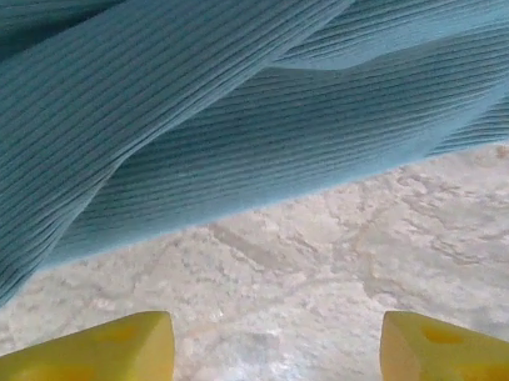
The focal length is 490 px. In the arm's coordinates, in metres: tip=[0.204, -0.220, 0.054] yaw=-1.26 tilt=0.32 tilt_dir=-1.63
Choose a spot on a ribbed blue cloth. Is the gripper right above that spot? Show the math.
Ribbed blue cloth: pixel (126, 48)
Spot straight below the gripper: (227, 205)
Gap right in the image ≈ -0.017 m
Gap up in the image ≈ 0.051 m
Image right, in the arm's axes = (cos(yaw), sin(yaw)) = (cos(-1.26), sin(-1.26)) = (0.306, -0.952)
Image up, in the arm's axes = (-sin(yaw), cos(yaw)) = (0.952, 0.306)
Move = gap right × image right + gap up × image up = -0.017 × (0.306, -0.952) + 0.051 × (0.952, 0.306) = (0.043, 0.032) m
Goal = tip + move = (0.204, -0.220) + (0.043, 0.032) = (0.247, -0.188) m
Length of the move = √(0.043² + 0.032²) = 0.054 m
Lined up (within 0.02 m)? 0.054 ≥ 0.02, so no
